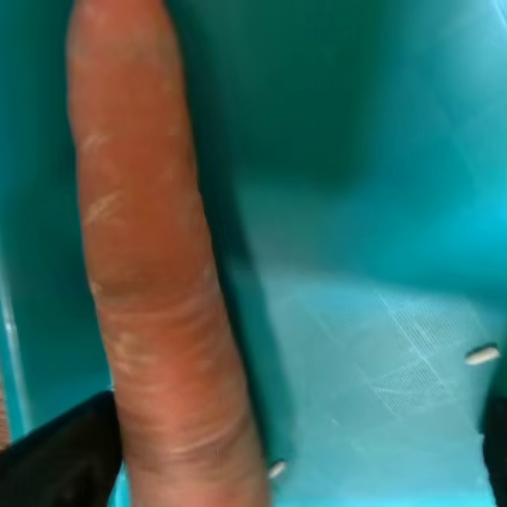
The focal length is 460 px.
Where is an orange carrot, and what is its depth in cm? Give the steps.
Pixel: (185, 410)
Opposite edges: (87, 269), (210, 245)
Size in pixels = sqrt((210 - 87)^2 + (269 - 245)^2) = 125 px
True size ≈ 2.0 cm
Distance = focal length * true size / size in pixels = 460 * 2.0 / 125 = 7.4 cm
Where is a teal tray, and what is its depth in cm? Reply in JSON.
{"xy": [479, 155], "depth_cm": 7.6}
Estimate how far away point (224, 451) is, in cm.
8.1
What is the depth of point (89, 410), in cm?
8.2
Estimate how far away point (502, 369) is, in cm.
9.5
